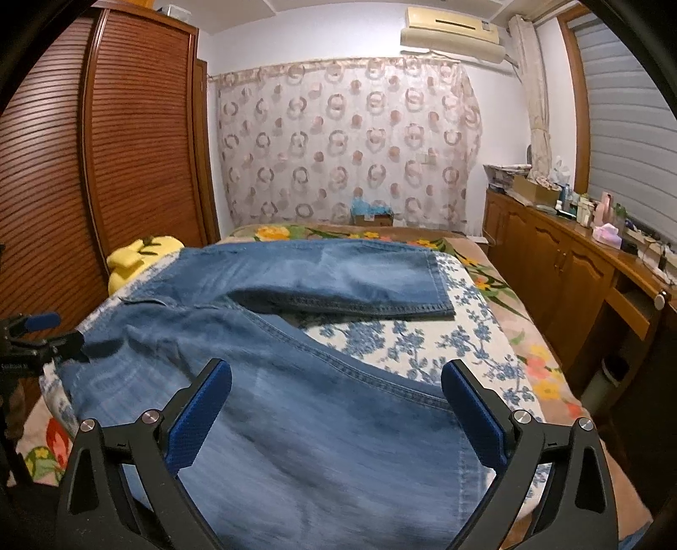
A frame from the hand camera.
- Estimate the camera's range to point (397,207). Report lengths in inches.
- 74.7 inches
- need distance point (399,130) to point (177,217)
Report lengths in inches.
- 61.6 inches
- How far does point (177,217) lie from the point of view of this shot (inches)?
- 44.9 inches
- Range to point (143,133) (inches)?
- 30.7 inches
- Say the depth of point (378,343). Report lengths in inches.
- 7.9 inches
